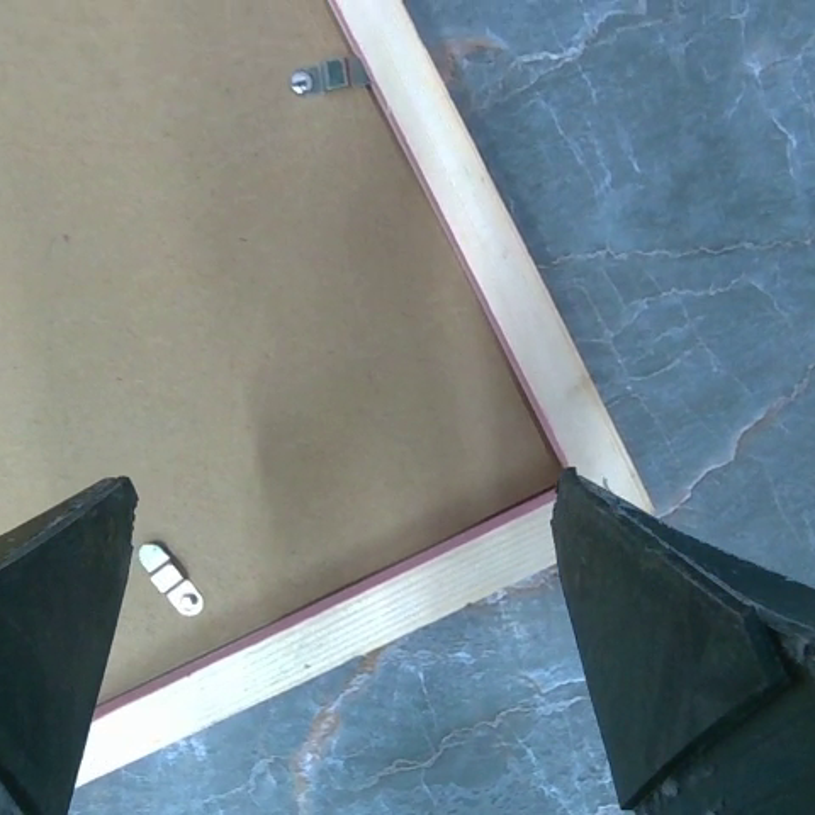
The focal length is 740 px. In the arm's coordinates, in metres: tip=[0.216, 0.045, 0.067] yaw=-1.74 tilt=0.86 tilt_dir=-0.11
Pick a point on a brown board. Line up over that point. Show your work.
Brown board: pixel (39, 262)
Going straight down, the gripper lands at: (359, 462)
Error right in the picture ≈ -0.092 m
Error up in the picture ≈ 0.058 m
Picture right, in the arm's axes = (cos(yaw), sin(yaw)) = (cos(-1.74), sin(-1.74)) = (-0.168, -0.986)
Picture up, in the arm's axes = (-sin(yaw), cos(yaw)) = (0.986, -0.168)
Move = error right × picture right + error up × picture up = -0.092 × (-0.168, -0.986) + 0.058 × (0.986, -0.168) = (0.073, 0.081) m
Target = tip + move = (0.216, 0.045) + (0.073, 0.081) = (0.289, 0.126) m
Length of the move = √(0.073² + 0.081²) = 0.109 m
Lined up before the move (within 0.02 m)? 0.109 ≥ 0.02, so no
